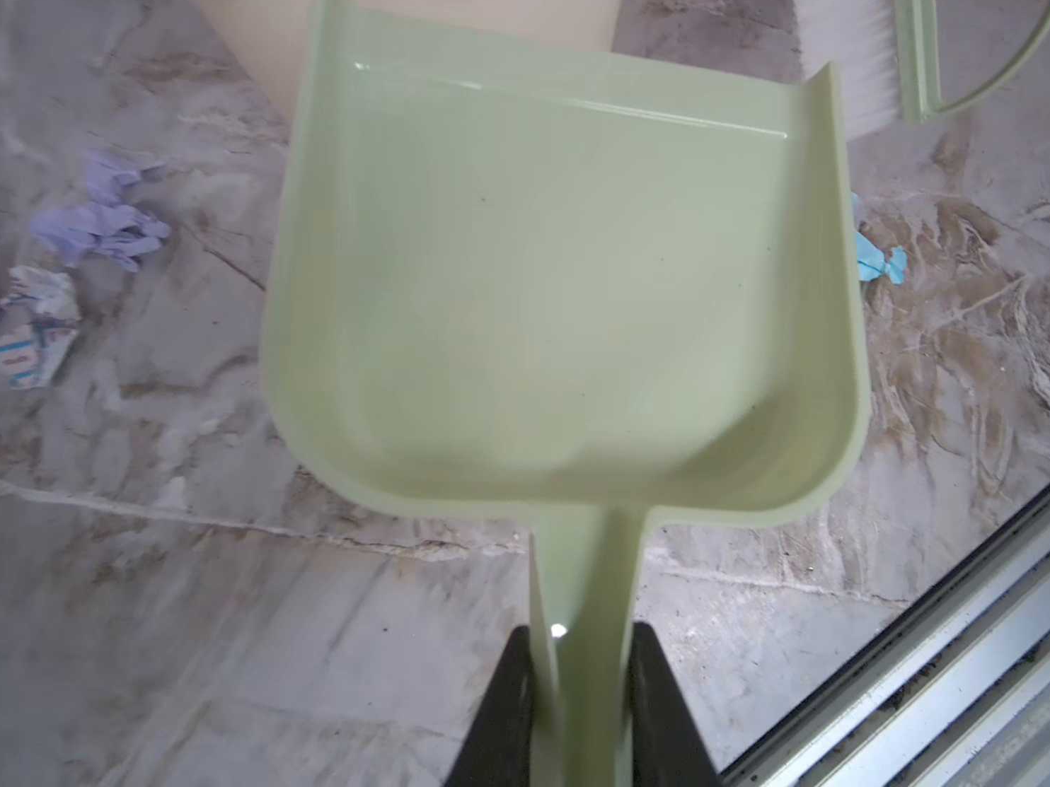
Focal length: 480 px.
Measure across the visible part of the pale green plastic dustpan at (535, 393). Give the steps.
Actual size ≈ 11.4 cm
Opposite edges: (263, 350), (861, 446)
Size in pixels = √((861 − 263)² + (446 − 350)²) = 606 px
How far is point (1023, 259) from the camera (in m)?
0.318
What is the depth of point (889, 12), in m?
0.186
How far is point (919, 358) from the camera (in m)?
0.302
